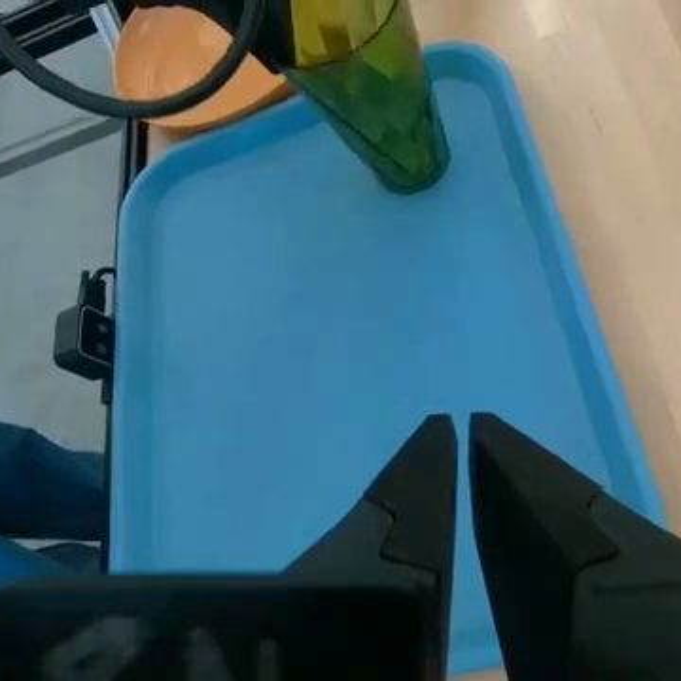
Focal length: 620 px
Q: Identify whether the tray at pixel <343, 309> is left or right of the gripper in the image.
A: Going by the photo, left.
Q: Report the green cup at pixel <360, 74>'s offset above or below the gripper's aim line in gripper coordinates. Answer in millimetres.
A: You'd move 76mm up.
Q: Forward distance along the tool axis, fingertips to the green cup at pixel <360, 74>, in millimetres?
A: 307mm more.
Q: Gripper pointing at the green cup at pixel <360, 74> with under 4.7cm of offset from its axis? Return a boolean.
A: false
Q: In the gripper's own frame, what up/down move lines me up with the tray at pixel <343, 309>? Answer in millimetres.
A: You'd move 84mm down.
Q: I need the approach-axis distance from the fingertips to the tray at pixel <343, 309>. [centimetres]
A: Something like 34.6cm.
